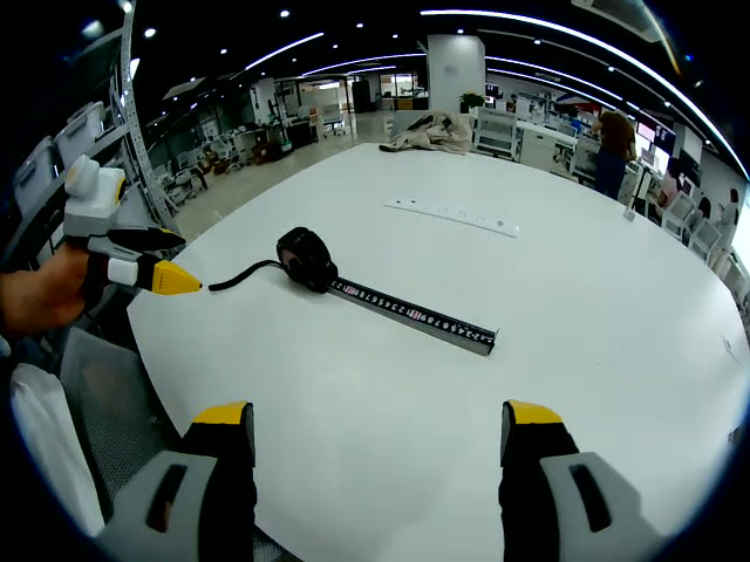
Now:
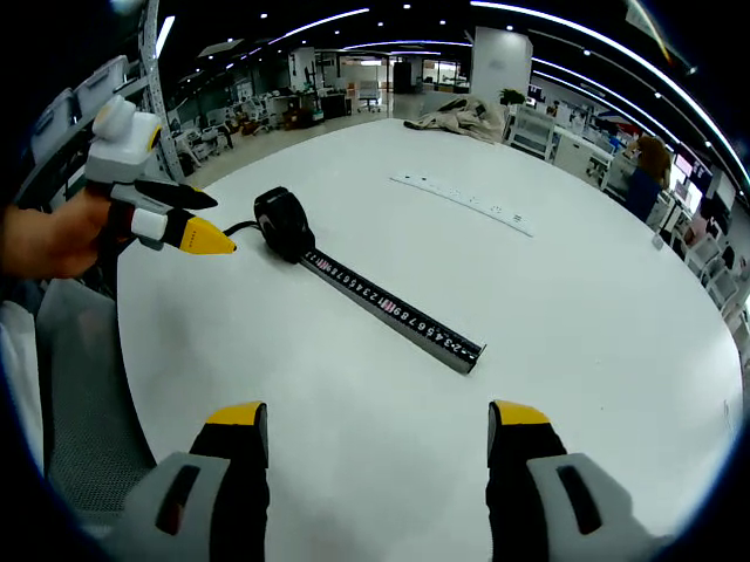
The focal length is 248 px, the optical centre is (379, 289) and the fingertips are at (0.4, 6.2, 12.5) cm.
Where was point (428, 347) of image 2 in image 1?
[454, 340]
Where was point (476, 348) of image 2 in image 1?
[491, 333]
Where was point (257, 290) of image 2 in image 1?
[293, 321]
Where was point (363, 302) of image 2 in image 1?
[394, 315]
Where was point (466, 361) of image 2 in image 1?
[486, 345]
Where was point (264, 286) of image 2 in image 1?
[298, 316]
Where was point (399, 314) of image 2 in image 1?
[425, 319]
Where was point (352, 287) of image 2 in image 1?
[381, 305]
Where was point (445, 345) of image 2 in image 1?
[468, 336]
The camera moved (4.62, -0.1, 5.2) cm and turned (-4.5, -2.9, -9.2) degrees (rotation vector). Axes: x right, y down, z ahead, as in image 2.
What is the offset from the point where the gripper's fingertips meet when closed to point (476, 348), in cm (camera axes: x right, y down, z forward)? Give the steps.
Match in image 1: (491, 333)
Lens distortion: too large to triangulate
Estimated depth: about 20.9 cm
Right of the camera: about 8.8 cm
Down from the camera: about 5.4 cm
Offset = (right, down, depth) - fingertips = (8.8, 5.4, 20.9) - (0.4, 6.2, 12.5) = (8.4, -0.8, 8.4) cm
Would the fingertips close on that exact spot? no
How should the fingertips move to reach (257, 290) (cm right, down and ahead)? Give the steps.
Match in image 1: (293, 321)
Lens distortion: too large to triangulate
Estimated depth: about 27.7 cm
Right of the camera: about -14.9 cm
Down from the camera: about 0.2 cm
Offset = (right, down, depth) - fingertips = (-14.9, 0.2, 27.7) - (0.4, 6.2, 12.5) = (-15.3, -6.0, 15.2) cm
Would the fingertips close on that exact spot? no
